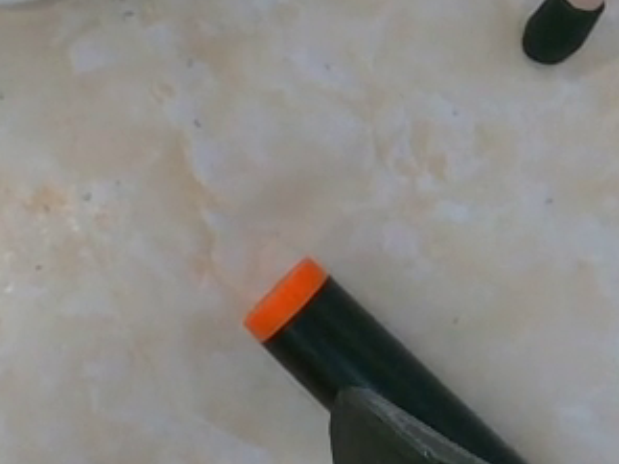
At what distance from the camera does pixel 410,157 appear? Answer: About 341 mm.
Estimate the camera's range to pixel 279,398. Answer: 326 mm.
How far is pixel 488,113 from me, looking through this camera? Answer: Approximately 347 mm.
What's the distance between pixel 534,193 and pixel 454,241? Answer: 34 mm
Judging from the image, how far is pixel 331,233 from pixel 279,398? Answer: Approximately 62 mm.
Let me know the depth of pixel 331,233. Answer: Pixel 331,233 sits about 334 mm away.
